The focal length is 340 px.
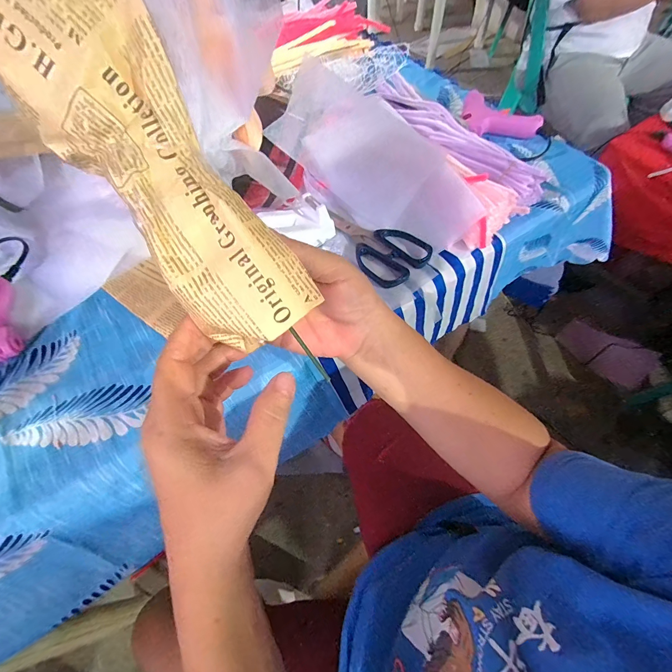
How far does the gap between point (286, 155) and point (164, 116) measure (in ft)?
1.059

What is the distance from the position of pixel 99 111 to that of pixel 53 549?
0.336m

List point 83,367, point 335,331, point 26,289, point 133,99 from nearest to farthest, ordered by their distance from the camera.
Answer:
1. point 133,99
2. point 335,331
3. point 83,367
4. point 26,289

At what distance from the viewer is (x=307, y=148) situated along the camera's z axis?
0.449m

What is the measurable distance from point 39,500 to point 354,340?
0.913 feet

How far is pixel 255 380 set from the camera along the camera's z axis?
0.317 metres

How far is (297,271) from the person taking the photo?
0.576 ft

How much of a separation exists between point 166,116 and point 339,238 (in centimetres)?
25.5

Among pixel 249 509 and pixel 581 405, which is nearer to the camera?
pixel 249 509

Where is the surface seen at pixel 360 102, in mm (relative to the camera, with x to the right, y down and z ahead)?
(33, -311, 450)

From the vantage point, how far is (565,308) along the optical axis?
1123mm

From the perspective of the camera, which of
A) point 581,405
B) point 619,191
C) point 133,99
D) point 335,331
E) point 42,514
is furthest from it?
point 581,405

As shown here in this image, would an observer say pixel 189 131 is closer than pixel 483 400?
Yes

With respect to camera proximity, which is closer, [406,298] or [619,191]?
[406,298]

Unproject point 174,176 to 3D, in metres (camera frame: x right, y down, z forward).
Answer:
(-0.079, -0.078, 0.165)

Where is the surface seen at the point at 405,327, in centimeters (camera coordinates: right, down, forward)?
(5.4, -0.7, 26.0)

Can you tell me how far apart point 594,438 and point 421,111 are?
3.468 feet

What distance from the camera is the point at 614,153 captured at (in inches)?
34.46

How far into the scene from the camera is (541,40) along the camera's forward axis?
101.2 cm

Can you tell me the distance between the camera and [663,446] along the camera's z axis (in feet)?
3.121

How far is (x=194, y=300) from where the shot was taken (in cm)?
17.0

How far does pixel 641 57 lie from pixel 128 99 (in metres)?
1.510

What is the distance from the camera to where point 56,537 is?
0.280m
